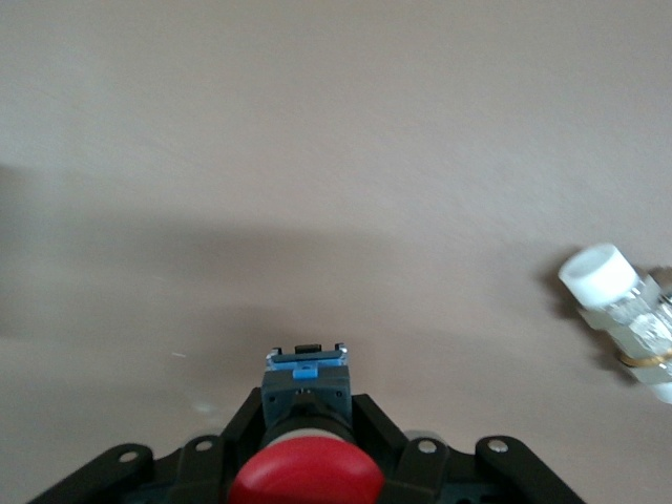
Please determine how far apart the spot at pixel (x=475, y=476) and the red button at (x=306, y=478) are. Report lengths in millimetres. 42 mm
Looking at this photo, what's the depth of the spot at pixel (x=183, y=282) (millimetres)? 256 mm
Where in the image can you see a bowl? not found
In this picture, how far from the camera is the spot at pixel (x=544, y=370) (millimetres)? 257 mm
